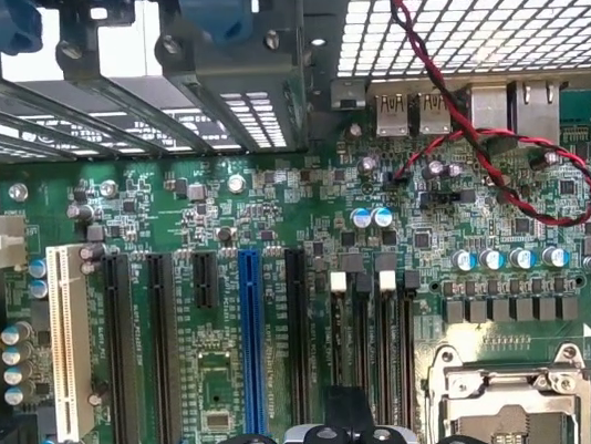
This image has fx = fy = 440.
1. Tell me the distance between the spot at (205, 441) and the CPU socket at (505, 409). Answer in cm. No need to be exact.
My estimate is 14cm.
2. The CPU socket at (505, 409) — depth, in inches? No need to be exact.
Depth: 8in.
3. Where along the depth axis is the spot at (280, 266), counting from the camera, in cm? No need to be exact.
About 20cm.
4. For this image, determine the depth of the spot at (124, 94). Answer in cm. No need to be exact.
Depth: 11cm.
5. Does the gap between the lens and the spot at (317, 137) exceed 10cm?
Yes.
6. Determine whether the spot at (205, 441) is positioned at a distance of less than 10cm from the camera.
No.
